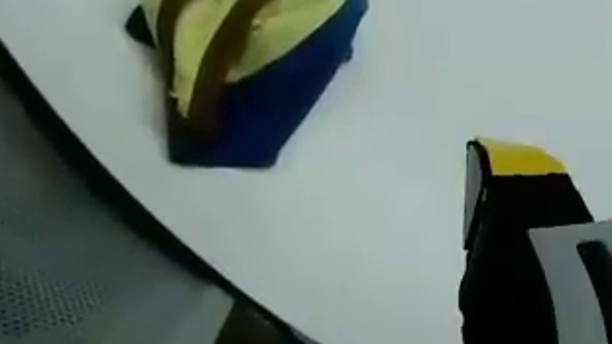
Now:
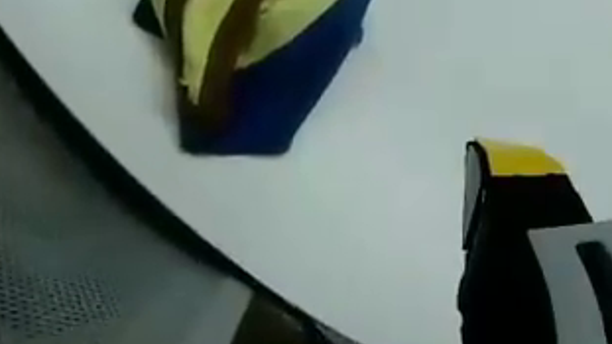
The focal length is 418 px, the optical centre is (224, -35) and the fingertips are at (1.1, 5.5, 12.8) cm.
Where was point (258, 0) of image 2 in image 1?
[250, 16]
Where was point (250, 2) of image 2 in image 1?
[243, 18]
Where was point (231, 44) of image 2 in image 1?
[222, 58]
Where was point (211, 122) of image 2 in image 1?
[200, 134]
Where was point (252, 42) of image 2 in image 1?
[243, 56]
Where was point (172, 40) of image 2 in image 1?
[163, 52]
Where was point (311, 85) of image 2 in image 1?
[300, 101]
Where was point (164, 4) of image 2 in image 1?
[156, 16]
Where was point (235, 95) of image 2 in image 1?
[224, 109]
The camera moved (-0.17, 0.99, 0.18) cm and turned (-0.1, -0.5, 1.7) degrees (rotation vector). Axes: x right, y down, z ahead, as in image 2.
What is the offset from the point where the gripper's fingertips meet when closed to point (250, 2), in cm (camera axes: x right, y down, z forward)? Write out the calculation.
Match in image 1: (243, 18)
Lens distortion: small
Corrected for the turn = (243, 18) rotated by (0.1, 0.5, -1.7) degrees = (248, 17)
Parallax in y = 17 - 2 = 15 px
Pixels from centre = 17 - (-35) = 52 px
Depth = (focal length * move down - pixels from centre * move ahead) / parallax = (418 * 0.99 - 52 * 0.18) / 15 = (413.82 - 9.36) / 15 = 404.46 / 15 = 27.0 cm
Right of the camera = (x - centre x) * depth / focal length = (250 - 224) * 27.0 / 418 = 1.7 cm
Down from the camera = (y - centre y) * depth / focal length = (2 - (-35)) * 27.0 / 418 = 2.4 cm
From the fingertips = (right, down, depth) - fingertips = (1.7, 2.4, 27.0) - (1.1, 5.5, 12.8) = (0.6, -3.1, 14.2) cm
Would closing now pinch that exact spot? no
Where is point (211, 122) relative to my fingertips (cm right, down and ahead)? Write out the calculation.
Match in image 1: (200, 134)
Lens distortion: too large to triangulate
Depth ≈ 24.7 cm
Right of the camera ≈ -0.9 cm
Down from the camera ≈ 9.8 cm
From the fingertips = (right, down, depth) - fingertips = (-0.9, 9.8, 24.7) - (1.1, 5.5, 12.8) = (-2.0, 4.3, 11.9) cm
Would closing now pinch that exact spot? no
